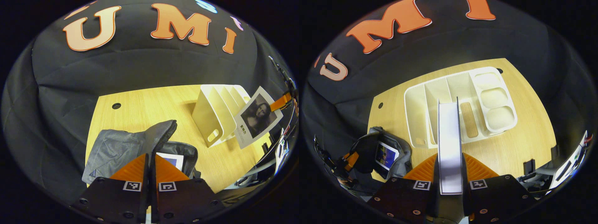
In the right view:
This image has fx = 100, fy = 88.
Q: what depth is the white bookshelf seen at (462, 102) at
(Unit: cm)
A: 45.9 cm
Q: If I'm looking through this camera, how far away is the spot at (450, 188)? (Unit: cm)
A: 10.0 cm
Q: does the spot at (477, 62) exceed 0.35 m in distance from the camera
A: Yep
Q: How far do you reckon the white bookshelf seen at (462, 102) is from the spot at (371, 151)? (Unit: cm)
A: 56.8 cm
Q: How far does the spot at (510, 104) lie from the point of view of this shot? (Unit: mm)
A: 248 mm
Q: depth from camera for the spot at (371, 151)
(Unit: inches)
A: 15.1 in
